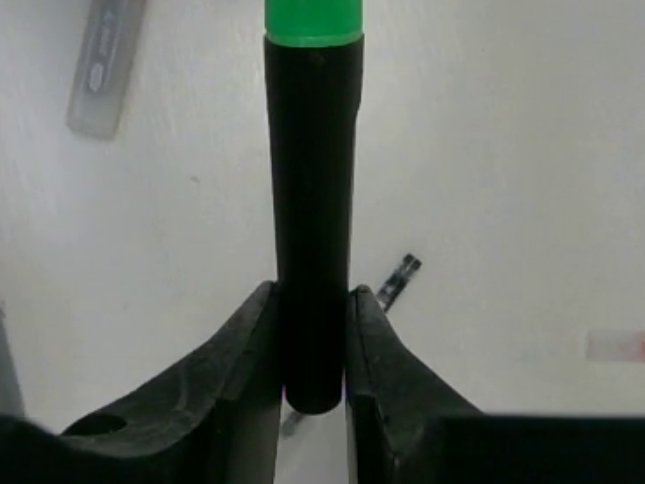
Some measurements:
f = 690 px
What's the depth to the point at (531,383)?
approx. 359 mm
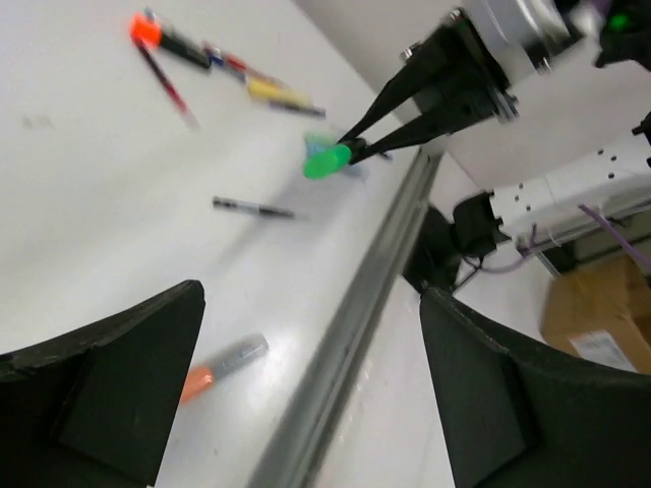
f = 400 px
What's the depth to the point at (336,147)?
approx. 272 mm
